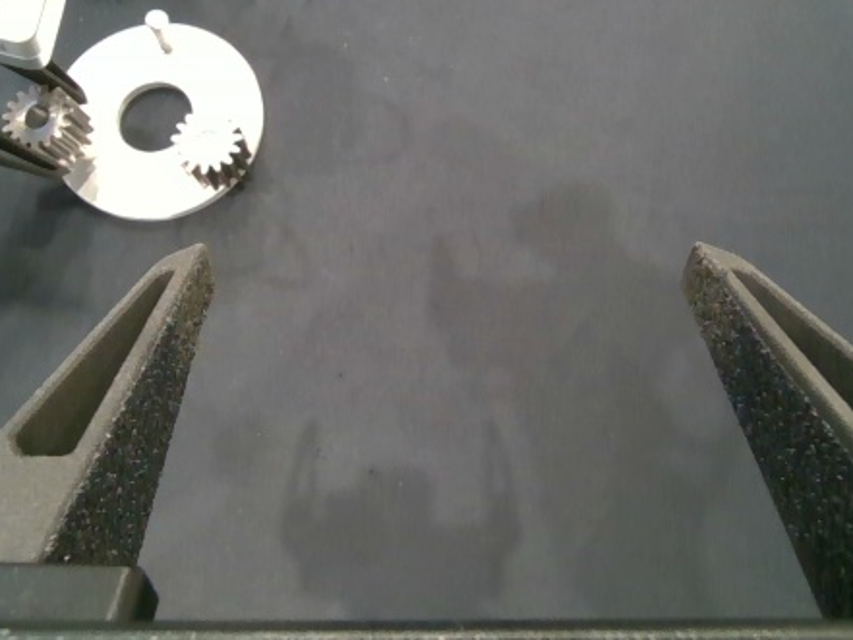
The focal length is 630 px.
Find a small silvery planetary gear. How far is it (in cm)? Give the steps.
Position in the image: (43, 118)
Opposite edges: (35, 147), (63, 92)
Size in pixels = sqrt((63 - 35)**2 + (147 - 92)**2) = 62 px
True size ~ 3.7 cm
Distance from the camera = focal length * true size / size in pixels = 630 * 3.7 / 62 = 37.6 cm
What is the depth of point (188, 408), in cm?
36.7
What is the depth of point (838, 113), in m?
0.409
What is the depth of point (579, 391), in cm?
36.8
